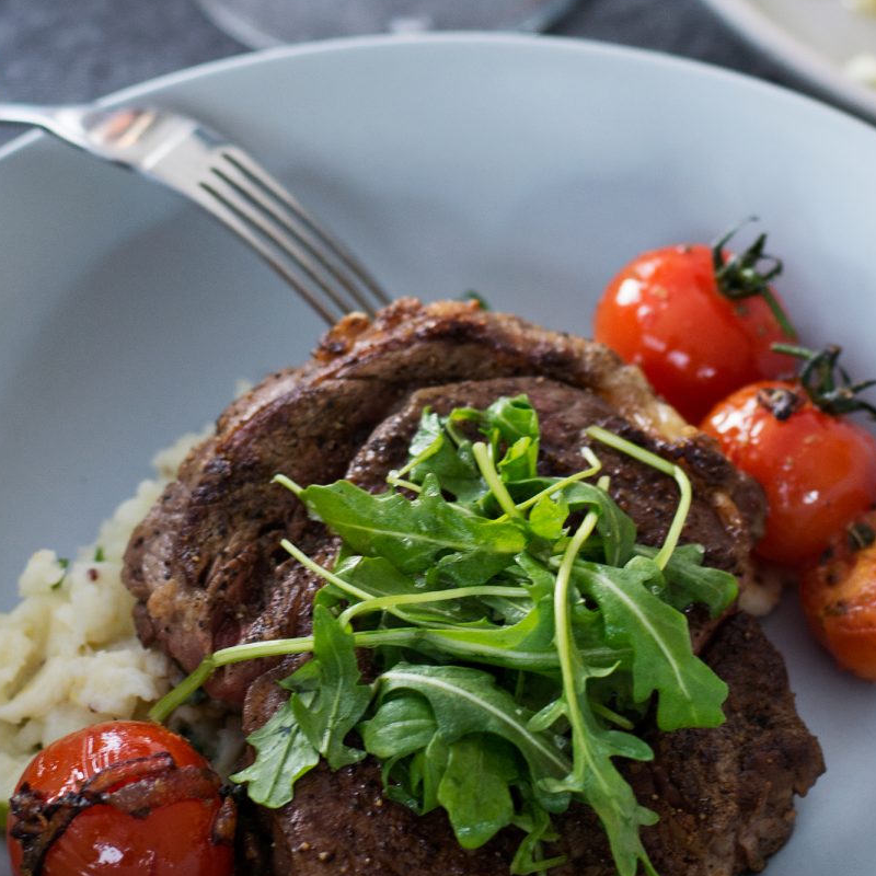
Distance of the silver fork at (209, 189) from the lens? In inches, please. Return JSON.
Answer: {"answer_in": 20.5}
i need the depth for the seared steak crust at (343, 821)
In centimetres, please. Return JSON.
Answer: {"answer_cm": 42.8}
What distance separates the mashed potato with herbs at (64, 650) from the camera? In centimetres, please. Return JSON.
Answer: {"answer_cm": 47.0}
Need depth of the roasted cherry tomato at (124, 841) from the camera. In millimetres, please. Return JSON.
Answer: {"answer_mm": 426}
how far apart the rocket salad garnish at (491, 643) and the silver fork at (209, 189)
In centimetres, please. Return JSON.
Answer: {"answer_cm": 13.0}
